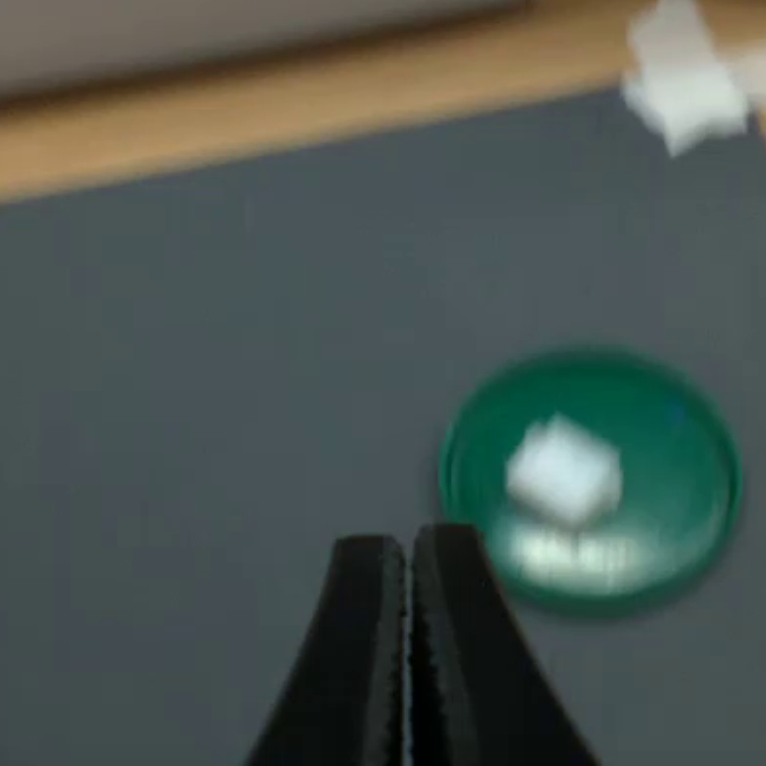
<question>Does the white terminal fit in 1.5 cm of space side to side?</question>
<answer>No</answer>
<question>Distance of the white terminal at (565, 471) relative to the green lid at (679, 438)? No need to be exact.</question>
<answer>4 cm</answer>
